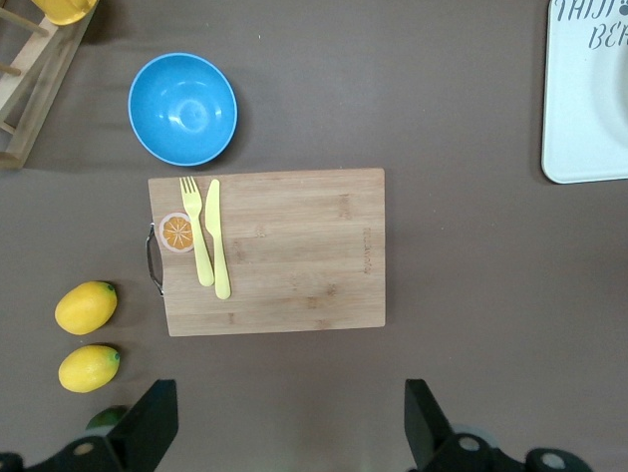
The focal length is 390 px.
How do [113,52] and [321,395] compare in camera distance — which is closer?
[113,52]

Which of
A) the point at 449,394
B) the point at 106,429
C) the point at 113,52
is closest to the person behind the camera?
the point at 113,52

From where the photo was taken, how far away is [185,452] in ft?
2.079

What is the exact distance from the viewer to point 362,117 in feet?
1.759

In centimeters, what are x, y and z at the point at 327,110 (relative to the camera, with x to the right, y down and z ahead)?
(1.9, -17.3, 53.3)

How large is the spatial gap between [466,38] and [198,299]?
0.522 m

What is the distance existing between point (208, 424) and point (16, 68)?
560mm

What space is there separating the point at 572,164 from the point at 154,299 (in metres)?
0.647

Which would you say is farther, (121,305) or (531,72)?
(121,305)

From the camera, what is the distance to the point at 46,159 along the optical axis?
0.539 meters

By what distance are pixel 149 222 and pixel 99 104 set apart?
0.171m

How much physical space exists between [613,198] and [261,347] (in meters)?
0.573

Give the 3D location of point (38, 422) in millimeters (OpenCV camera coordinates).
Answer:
(-445, 301, 617)

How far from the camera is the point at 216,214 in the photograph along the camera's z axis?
543mm

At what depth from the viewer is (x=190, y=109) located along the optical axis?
0.515 meters

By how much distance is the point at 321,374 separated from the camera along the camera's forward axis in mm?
610

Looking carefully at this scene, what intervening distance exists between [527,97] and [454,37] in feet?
0.437

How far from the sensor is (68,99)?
524mm

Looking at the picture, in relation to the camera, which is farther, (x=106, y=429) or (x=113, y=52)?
(x=106, y=429)

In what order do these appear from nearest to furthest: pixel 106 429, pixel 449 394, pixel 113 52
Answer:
pixel 113 52 < pixel 106 429 < pixel 449 394

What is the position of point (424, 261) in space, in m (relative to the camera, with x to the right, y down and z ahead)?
(0.165, 0.039, 0.578)

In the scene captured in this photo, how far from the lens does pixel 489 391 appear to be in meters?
0.623

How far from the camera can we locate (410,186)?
21.87 inches
